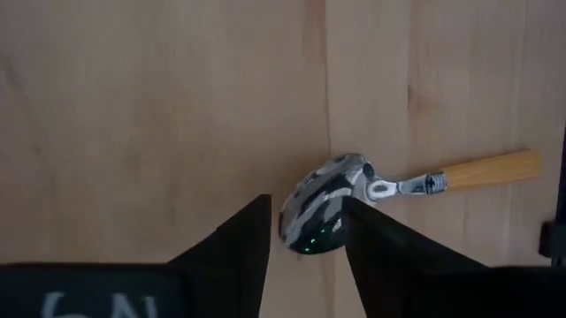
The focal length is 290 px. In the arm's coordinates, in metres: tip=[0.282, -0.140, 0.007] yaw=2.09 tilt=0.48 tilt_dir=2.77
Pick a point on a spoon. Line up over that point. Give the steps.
Spoon: pixel (311, 229)
Spot straight below the gripper: (311, 211)
Gap right in the picture ≈ -0.002 m
Gap up in the picture ≈ -0.006 m
Picture right, in the arm's axes = (cos(yaw), sin(yaw)) = (cos(2.09), sin(2.09)) = (-0.496, 0.868)
Picture up, in the arm's axes = (-sin(yaw), cos(yaw)) = (-0.868, -0.496)
Move = gap right × picture right + gap up × picture up = -0.002 × (-0.496, 0.868) + (-0.006) × (-0.868, -0.496) = (0.006, 0.001) m
Target = tip + move = (0.282, -0.140) + (0.006, 0.001) = (0.288, -0.139) m
Distance to move = √(0.006² + 0.001²) = 0.006 m
Lined up before the move (within 0.02 m)? 0.006 < 0.02, so yes
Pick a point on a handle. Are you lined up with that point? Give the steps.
Handle: pixel (517, 166)
Spot straight below the gripper: (311, 211)
Gap right in the picture ≈ 0.145 m
Gap up in the picture ≈ 0.013 m
Picture right, in the arm's axes = (cos(yaw), sin(yaw)) = (cos(2.09), sin(2.09)) = (-0.496, 0.868)
Picture up, in the arm's axes = (-sin(yaw), cos(yaw)) = (-0.868, -0.496)
Move = gap right × picture right + gap up × picture up = 0.145 × (-0.496, 0.868) + 0.013 × (-0.868, -0.496) = (-0.083, 0.119) m
Target = tip + move = (0.282, -0.140) + (-0.083, 0.119) = (0.199, -0.021) m
Distance to move = √((-0.083)² + 0.119²) = 0.145 m
Lined up (within 0.02 m)? 0.145 ≥ 0.02, so no
